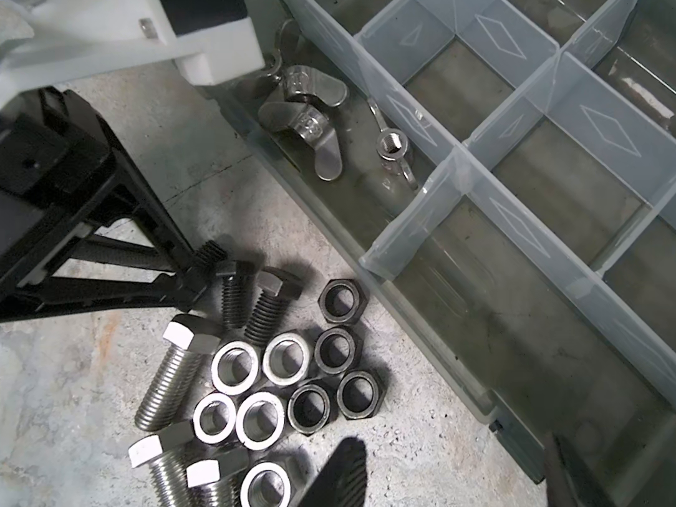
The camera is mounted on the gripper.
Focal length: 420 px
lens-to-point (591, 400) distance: 181 millimetres.
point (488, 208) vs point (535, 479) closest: Point (535, 479).
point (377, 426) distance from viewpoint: 213 millimetres.
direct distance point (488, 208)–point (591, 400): 98 millimetres.
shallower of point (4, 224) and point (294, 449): Point (4, 224).
